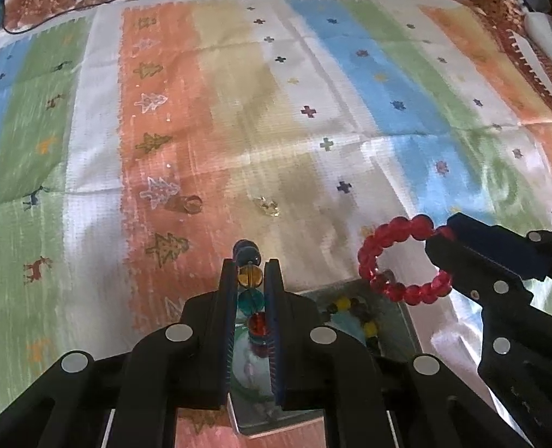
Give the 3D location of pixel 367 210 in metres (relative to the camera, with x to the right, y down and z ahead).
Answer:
(0.097, -0.014, 0.348)

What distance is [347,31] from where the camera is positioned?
1.716 feet

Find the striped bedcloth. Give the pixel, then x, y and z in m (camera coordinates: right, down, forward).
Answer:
(299,76), at (0.035, -0.206, 0.437)

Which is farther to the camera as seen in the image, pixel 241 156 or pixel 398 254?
pixel 241 156

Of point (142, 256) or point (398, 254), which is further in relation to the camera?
point (398, 254)

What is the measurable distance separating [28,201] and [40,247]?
61 millimetres

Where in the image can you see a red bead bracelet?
(402, 261)

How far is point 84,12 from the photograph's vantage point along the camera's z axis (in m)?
0.476

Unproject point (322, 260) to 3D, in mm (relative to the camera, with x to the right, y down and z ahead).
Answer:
(45, 35, 321)

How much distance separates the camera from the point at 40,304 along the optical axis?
25.5 centimetres

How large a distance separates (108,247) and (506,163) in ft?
1.768

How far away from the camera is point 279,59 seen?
17.80 inches

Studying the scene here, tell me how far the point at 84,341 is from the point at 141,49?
417 mm

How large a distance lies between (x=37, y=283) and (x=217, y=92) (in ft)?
1.042

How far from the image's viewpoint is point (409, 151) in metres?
0.392

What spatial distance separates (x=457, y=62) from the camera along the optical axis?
1.758ft

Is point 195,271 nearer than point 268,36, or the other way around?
point 195,271

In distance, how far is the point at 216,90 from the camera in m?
0.409

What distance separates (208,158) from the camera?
0.360 meters
